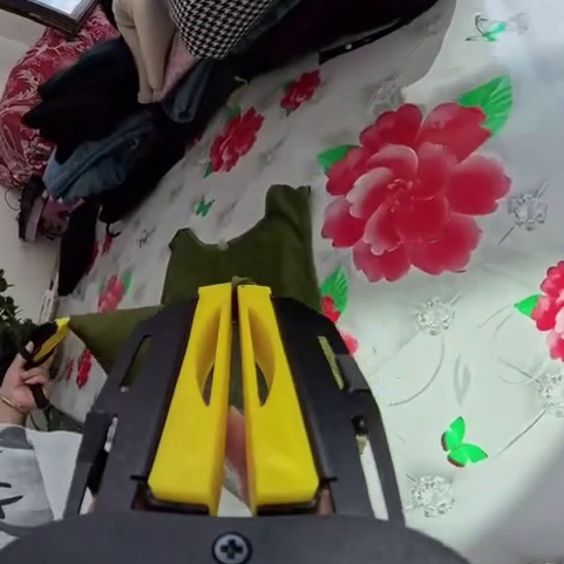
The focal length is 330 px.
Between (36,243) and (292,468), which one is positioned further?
(36,243)

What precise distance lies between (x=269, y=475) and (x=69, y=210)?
1538 millimetres

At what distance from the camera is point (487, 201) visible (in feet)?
0.884

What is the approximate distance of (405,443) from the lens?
10.16 inches

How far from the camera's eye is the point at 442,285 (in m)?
0.282

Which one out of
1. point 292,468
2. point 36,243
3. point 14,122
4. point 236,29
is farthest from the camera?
point 36,243

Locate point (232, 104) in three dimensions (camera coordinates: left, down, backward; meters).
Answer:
(0.096, -0.388, -0.661)

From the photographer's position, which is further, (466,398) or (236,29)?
(236,29)

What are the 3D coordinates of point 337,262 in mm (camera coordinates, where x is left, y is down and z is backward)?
(-62, -22, -371)

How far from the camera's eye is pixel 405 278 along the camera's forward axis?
12.21 inches

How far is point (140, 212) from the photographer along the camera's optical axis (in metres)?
0.866

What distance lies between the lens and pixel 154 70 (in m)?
0.619

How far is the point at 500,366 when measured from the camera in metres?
0.228

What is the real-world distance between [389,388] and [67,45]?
1921 millimetres

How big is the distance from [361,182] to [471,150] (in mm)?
131

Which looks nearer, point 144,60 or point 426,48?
point 426,48

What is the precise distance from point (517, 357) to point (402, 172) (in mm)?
215

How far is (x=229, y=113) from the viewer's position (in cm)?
66.3

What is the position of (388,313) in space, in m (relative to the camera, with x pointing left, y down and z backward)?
(-0.103, 0.029, -0.311)

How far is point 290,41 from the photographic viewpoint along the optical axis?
1.568ft

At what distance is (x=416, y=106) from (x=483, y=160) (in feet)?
0.377

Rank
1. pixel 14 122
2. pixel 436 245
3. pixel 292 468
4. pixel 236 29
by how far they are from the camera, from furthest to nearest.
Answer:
pixel 14 122, pixel 236 29, pixel 436 245, pixel 292 468

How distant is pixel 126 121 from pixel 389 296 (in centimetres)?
77.3
